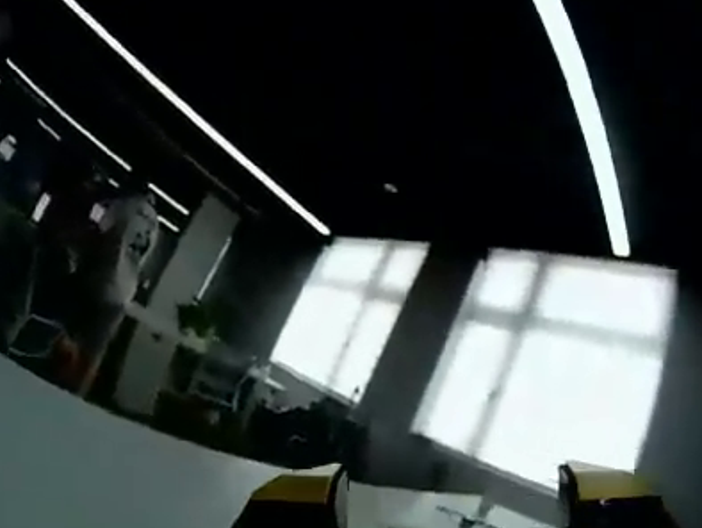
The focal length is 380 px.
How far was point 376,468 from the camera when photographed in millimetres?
1377

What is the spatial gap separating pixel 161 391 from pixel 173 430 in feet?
1.127

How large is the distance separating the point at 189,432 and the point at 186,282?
2806 millimetres

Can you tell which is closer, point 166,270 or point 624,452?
point 624,452

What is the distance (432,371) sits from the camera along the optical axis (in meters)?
3.009

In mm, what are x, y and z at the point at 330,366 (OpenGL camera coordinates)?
(-233, -1044, -3822)

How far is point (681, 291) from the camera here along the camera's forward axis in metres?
1.899

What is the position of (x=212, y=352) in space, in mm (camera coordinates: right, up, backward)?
(-1226, -711, -3067)

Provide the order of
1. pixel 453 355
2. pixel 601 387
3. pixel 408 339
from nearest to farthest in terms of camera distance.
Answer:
pixel 601 387 < pixel 453 355 < pixel 408 339

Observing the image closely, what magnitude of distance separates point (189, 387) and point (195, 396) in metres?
0.090

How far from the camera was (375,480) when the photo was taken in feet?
4.440

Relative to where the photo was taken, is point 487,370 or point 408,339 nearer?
point 487,370

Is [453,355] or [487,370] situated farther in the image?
[453,355]

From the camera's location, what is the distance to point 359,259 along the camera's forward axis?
175.50 inches

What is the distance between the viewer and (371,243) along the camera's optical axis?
4465mm

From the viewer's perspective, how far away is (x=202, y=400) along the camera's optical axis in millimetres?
2923

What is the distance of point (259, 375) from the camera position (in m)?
3.207

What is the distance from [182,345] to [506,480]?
2.692 m

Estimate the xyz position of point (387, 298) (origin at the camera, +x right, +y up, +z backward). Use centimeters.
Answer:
(37.1, -35.1, -381.1)

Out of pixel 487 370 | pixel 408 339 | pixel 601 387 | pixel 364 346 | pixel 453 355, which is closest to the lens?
pixel 601 387

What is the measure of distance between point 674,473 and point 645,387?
62.5 centimetres

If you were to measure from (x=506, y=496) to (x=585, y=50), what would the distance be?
2660 mm

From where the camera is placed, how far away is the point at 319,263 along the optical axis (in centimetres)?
493.7
